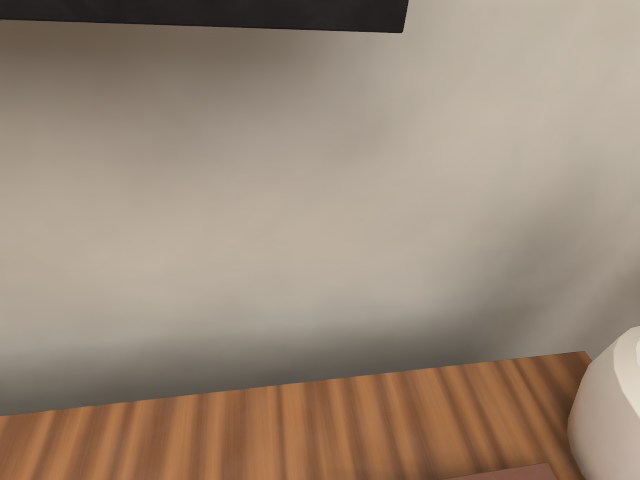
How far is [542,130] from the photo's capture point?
612 mm

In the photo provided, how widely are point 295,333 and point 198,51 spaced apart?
0.558m

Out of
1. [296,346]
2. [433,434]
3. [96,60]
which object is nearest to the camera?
[96,60]

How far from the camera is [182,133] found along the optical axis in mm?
525

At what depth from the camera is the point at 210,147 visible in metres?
0.544

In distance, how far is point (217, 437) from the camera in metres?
0.549

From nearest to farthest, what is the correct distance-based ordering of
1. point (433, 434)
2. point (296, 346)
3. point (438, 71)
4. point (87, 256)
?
point (438, 71) < point (433, 434) < point (87, 256) < point (296, 346)

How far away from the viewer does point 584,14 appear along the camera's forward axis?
510mm

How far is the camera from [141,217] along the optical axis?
597 millimetres

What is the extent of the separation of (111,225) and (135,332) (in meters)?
0.252

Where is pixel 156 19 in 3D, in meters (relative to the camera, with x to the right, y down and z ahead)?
(-0.099, -0.134, 0.246)

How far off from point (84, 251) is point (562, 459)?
0.751m

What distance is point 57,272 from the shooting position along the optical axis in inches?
25.07

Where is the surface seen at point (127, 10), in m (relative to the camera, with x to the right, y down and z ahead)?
(-0.114, -0.136, 0.241)

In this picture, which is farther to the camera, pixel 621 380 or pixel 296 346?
pixel 296 346

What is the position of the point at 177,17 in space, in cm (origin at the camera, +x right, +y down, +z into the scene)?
(-8.7, -13.6, 24.7)

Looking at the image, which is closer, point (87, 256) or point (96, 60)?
point (96, 60)

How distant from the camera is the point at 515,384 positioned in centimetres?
64.2

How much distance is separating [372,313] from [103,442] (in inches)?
19.97

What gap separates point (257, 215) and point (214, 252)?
101 mm

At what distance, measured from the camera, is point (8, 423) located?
1.787 ft

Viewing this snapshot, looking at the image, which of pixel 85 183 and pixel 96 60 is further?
pixel 85 183

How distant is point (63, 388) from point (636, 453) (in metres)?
0.954
